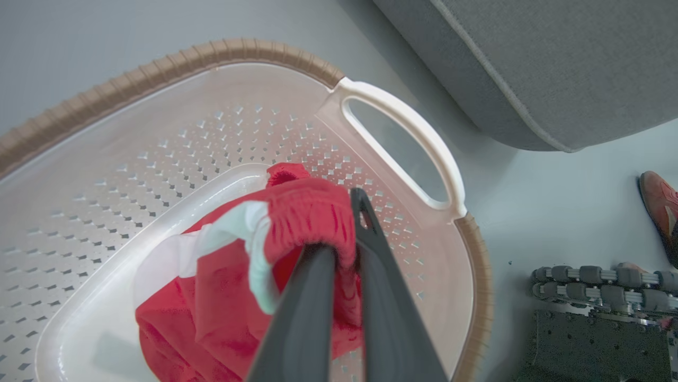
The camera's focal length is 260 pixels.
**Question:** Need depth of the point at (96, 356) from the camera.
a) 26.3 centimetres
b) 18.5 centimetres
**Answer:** b)

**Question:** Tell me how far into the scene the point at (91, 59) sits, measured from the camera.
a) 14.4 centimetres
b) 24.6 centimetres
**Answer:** b)

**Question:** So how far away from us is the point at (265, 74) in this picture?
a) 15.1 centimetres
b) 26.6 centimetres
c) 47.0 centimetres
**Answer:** a)

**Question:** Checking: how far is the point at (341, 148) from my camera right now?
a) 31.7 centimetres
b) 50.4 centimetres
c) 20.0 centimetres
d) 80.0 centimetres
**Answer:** c)

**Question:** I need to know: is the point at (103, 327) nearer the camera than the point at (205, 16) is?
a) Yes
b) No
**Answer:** a)

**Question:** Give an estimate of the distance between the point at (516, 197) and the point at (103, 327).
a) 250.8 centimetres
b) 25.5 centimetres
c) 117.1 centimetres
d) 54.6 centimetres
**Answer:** d)

